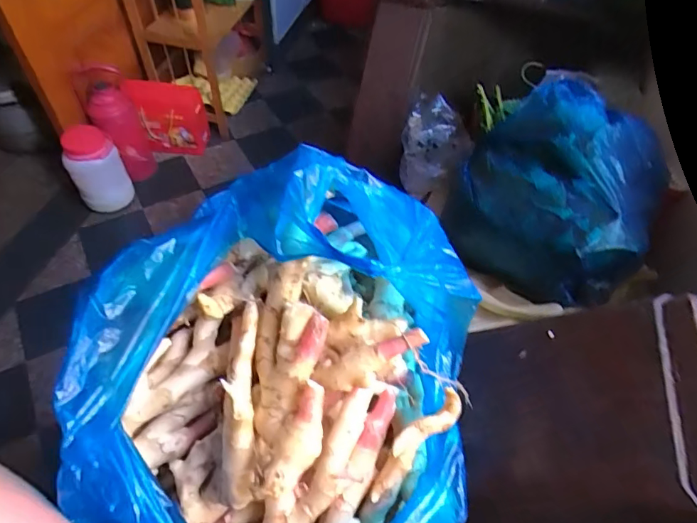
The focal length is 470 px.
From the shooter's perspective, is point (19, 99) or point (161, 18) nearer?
point (19, 99)

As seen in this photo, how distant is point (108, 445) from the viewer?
0.287m

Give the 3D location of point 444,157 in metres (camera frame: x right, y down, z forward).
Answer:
(0.273, -0.295, 1.323)

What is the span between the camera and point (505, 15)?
4.211 feet

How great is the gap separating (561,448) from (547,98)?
0.606 m

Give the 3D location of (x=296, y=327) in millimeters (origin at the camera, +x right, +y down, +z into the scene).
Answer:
(-40, 50, 353)

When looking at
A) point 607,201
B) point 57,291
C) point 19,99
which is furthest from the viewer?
point 19,99

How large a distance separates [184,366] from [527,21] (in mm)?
1348

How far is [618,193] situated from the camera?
659 millimetres

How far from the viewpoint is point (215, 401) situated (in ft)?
1.292

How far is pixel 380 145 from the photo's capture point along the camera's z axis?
1.614 meters

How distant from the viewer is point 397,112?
59.79 inches

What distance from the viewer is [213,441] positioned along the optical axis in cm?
37.8

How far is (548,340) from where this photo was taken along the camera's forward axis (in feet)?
1.331

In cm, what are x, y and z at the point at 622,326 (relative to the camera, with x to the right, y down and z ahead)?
(21.6, 5.1, 36.7)

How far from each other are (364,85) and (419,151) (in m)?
0.321

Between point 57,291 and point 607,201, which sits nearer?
point 607,201

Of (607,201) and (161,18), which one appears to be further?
(161,18)

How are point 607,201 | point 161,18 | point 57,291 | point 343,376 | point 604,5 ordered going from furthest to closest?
point 161,18 → point 57,291 → point 604,5 → point 607,201 → point 343,376

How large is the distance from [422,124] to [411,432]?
46.14 inches

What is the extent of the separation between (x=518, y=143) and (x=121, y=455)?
70.5cm

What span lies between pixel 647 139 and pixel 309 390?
2.409 feet

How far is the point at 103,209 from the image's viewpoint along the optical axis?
5.902 feet
